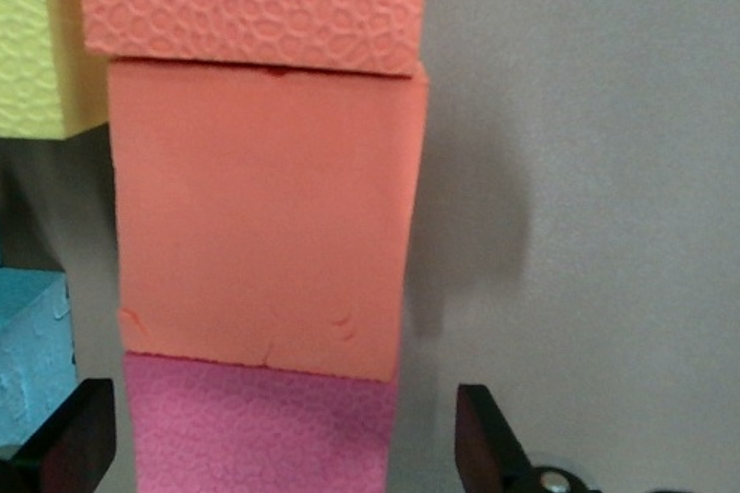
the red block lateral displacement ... Left: 0.002 m
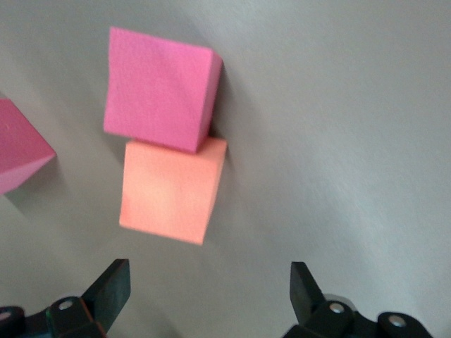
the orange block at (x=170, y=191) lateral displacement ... Left: 0.026 m
